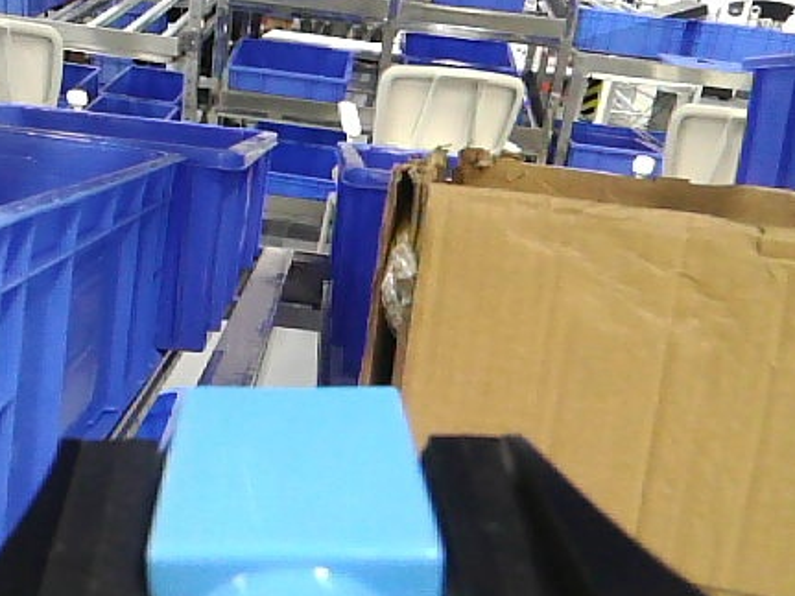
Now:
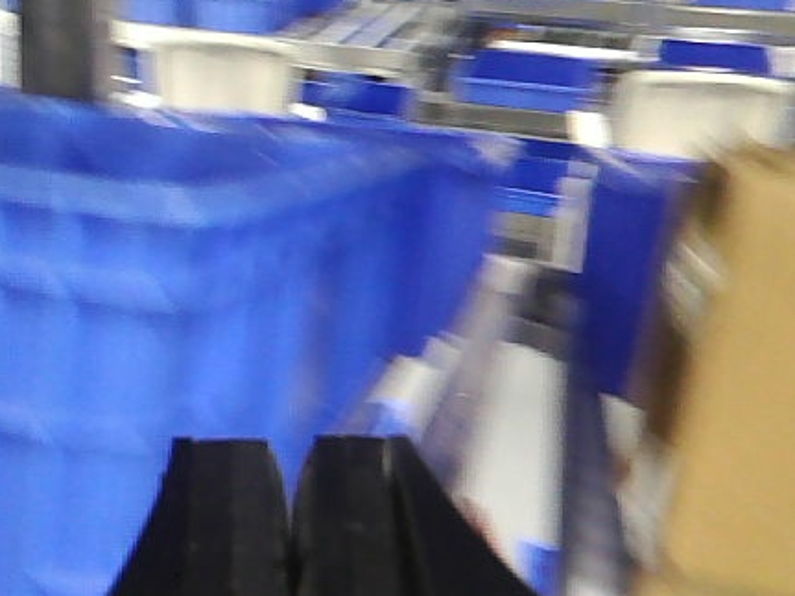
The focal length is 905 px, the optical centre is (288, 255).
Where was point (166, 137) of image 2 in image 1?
out of view
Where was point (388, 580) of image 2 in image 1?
on the gripper
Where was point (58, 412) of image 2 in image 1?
out of view
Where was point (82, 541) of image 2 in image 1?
out of view
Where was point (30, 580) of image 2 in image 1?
out of view
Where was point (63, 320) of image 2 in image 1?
out of view
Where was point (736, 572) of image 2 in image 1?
hidden
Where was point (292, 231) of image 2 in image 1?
[50, 239]
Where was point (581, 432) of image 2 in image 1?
hidden
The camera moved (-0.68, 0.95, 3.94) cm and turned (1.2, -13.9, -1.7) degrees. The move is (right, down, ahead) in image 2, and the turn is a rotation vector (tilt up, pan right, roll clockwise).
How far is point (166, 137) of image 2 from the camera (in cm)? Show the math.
Match in image 1: out of view, so can't triangulate
Depth by eye ~ 71.3 cm
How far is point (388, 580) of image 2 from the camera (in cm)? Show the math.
Match in image 1: it moves with the camera, so can't triangulate
Depth by eye ~ 8.9 cm
